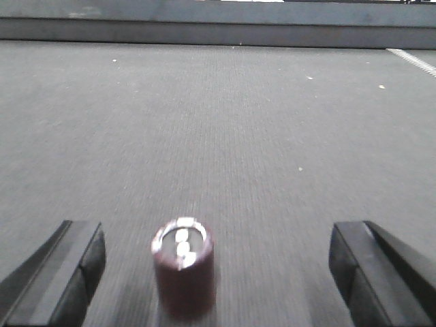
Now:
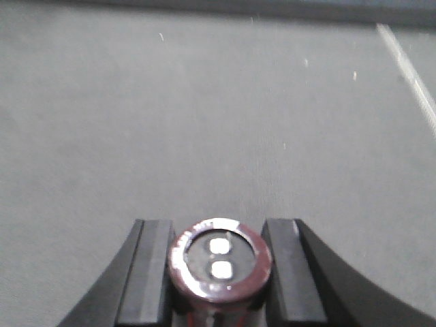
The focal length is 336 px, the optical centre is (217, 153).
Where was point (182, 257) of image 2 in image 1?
moved
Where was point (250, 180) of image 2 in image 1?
hidden
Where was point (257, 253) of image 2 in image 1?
moved
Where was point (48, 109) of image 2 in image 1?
out of view
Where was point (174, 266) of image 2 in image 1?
moved
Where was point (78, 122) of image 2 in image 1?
out of view
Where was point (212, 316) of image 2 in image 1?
moved
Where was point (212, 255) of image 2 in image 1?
moved
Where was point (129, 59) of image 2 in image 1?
[13, 72]
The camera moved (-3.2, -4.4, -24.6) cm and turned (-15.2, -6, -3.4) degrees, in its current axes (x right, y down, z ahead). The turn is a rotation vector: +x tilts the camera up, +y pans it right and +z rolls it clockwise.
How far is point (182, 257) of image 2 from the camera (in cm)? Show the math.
In image 1: it moved, so can't triangulate
Depth by eye: about 8.7 cm
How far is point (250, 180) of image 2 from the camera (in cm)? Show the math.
In image 1: hidden, so can't triangulate
Depth by eye: about 46.0 cm
